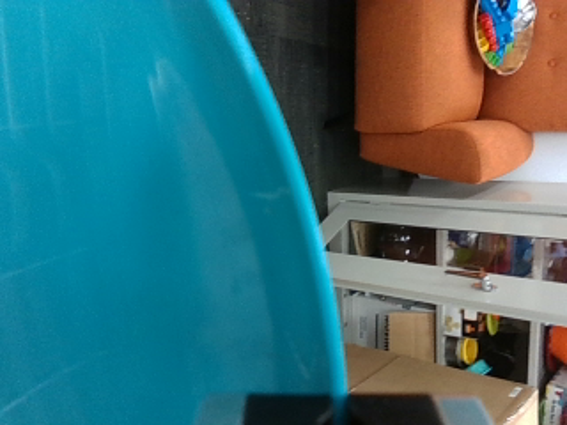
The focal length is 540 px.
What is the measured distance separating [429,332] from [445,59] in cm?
96.2

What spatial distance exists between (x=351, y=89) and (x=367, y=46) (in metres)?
0.357

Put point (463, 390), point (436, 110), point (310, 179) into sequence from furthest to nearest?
1. point (310, 179)
2. point (436, 110)
3. point (463, 390)

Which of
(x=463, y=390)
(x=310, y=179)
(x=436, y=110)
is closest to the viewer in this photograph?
(x=463, y=390)

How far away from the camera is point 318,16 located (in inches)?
77.72

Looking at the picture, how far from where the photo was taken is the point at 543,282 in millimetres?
1422

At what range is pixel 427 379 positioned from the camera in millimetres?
1438

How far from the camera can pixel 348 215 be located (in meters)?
2.057

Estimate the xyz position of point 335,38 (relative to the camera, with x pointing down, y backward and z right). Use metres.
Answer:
(-0.662, -2.071, 0.164)

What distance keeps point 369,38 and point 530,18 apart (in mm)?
684

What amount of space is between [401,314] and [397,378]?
0.598 metres

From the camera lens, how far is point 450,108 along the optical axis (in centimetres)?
188.5

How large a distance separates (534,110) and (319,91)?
84.9 cm

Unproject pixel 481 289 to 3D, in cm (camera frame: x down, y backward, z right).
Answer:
(20.6, -143.8, 49.7)

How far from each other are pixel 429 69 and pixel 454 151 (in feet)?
0.903

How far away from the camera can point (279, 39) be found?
71.29 inches

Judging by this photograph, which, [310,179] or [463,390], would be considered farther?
[310,179]

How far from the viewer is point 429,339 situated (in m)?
1.989

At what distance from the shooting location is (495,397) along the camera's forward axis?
131.9 centimetres

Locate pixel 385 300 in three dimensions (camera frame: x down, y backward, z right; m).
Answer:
(0.344, -2.103, 0.359)

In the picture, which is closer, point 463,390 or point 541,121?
point 463,390

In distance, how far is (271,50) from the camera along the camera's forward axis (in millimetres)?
1784

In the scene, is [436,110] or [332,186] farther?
[332,186]
